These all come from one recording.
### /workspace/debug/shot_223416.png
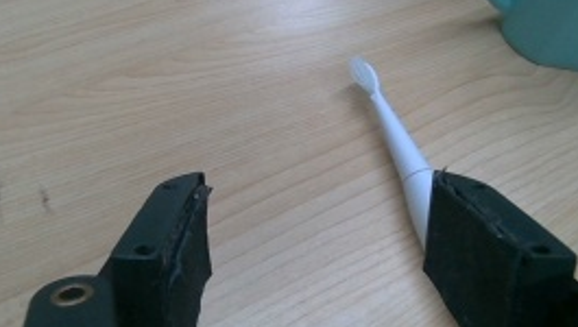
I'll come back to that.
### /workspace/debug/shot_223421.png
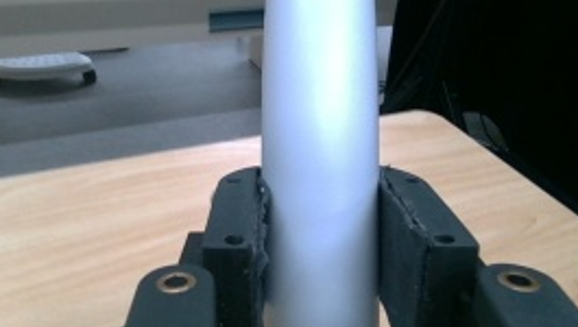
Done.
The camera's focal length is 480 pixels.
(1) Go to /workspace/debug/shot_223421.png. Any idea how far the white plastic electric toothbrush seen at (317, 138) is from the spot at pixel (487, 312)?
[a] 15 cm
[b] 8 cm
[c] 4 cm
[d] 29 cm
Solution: [c]
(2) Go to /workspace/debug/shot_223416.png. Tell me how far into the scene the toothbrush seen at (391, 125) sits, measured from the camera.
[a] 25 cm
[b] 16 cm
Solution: [a]
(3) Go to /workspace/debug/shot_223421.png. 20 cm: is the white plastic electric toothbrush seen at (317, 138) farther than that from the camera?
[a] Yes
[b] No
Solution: [b]
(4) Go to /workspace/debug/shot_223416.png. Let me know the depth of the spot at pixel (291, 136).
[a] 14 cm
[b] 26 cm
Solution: [b]
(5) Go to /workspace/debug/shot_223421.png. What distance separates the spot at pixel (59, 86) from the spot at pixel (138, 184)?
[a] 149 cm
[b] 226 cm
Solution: [a]
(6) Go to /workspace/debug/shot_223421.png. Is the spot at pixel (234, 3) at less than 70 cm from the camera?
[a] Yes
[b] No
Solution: [b]
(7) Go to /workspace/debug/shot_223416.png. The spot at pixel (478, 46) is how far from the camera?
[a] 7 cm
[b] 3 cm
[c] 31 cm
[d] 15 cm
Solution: [c]
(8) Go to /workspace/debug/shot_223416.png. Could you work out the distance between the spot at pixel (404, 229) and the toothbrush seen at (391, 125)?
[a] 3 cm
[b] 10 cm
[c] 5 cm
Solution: [c]
